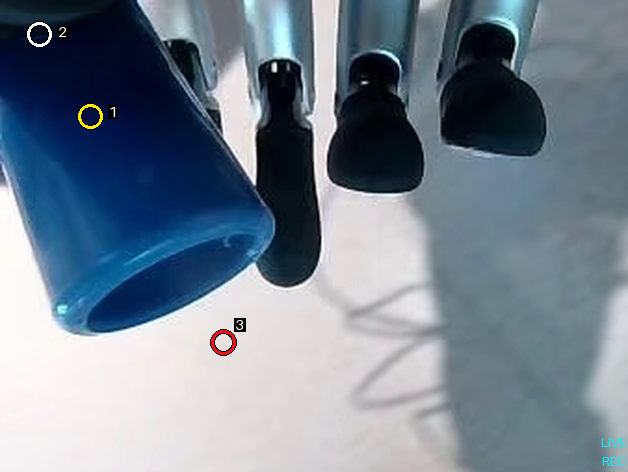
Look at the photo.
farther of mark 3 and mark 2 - Mark 3
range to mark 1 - 7.5 cm
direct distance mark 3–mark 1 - 44.3 cm
